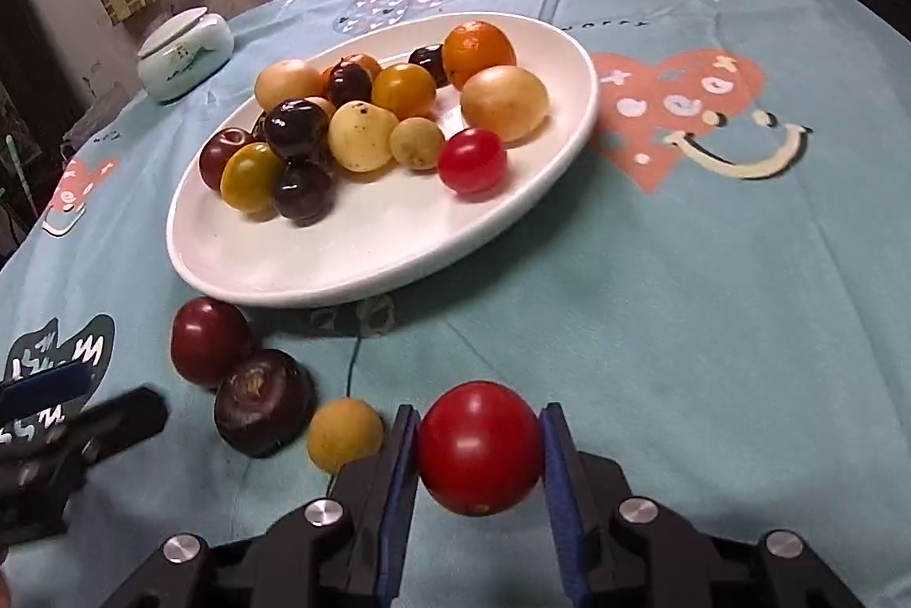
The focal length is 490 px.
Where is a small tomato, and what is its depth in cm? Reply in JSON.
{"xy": [480, 449], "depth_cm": 10.1}
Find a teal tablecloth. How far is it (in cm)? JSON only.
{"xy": [769, 333], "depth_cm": 15.6}
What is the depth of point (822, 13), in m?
0.26
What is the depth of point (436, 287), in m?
0.21
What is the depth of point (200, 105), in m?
0.44
